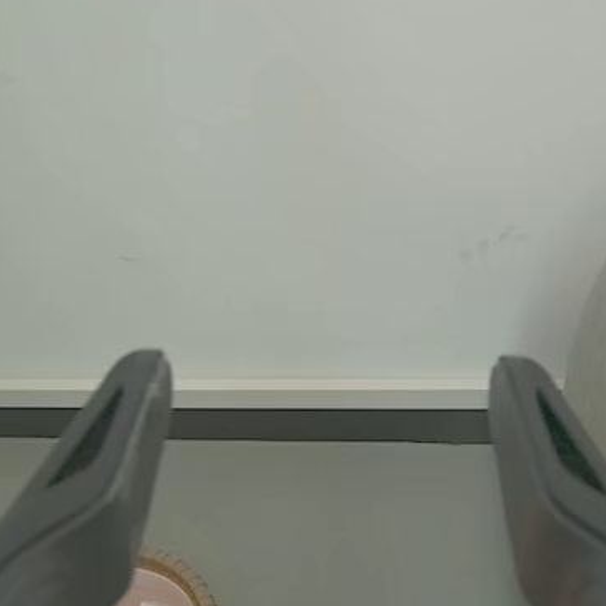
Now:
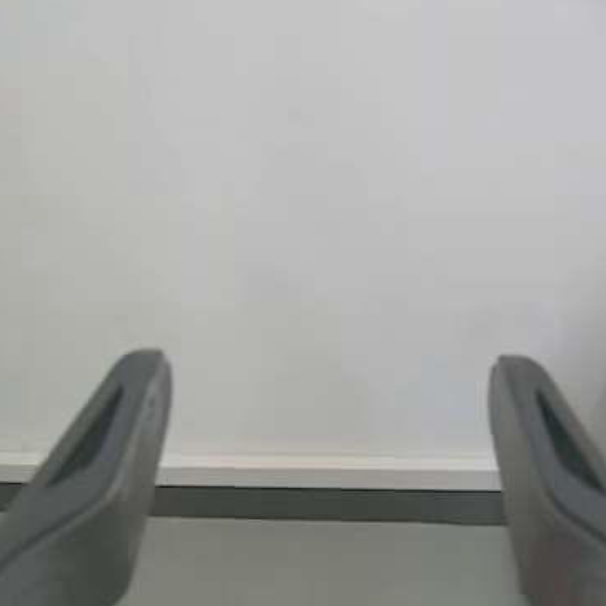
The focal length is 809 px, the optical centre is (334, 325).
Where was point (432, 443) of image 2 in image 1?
[427, 364]
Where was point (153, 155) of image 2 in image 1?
[152, 78]
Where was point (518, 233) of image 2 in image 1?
[509, 153]
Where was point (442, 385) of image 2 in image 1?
[436, 306]
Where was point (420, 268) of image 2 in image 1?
[414, 189]
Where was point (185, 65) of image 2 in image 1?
out of view
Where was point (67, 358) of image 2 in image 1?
[71, 283]
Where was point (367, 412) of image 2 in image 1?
[363, 333]
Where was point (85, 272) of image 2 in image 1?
[87, 196]
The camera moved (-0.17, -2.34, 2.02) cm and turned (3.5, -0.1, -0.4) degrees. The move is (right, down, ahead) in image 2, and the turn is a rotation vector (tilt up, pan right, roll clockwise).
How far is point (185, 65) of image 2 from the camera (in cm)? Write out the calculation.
Match in image 1: out of view, so can't triangulate
Depth ≈ 53.4 cm
